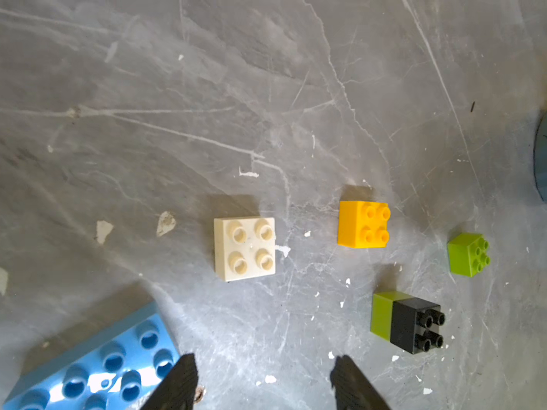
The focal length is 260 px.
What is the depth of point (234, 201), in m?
0.159
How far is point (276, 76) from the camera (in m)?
0.167
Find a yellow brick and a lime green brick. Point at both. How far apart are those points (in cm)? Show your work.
Yellow brick: pixel (362, 217), depth ≈ 18.1 cm
Lime green brick: pixel (467, 247), depth ≈ 24.9 cm
Gap in the image plane ≈ 13.1 cm
Depth gap = 24.9 - 18.1 = 6.8 cm
Straight-line distance = √(gap in the image plane² + depth gap²) = √(13.1² + 6.8²) = 14.8 cm
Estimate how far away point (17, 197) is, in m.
0.113
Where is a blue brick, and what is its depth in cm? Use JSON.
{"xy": [62, 401], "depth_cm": 11.0}
